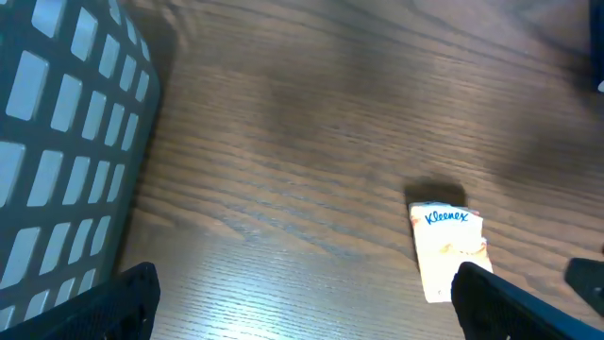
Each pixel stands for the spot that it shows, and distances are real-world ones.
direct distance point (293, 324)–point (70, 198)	0.183 m
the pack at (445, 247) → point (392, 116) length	0.116 m
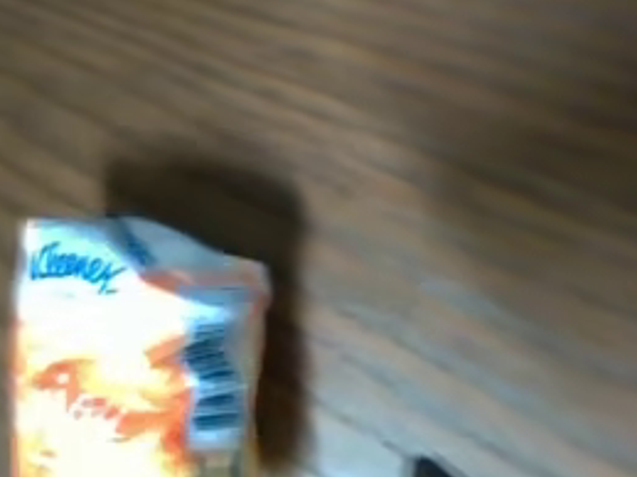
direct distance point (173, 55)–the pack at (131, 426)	0.092 m
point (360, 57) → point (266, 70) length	0.022 m
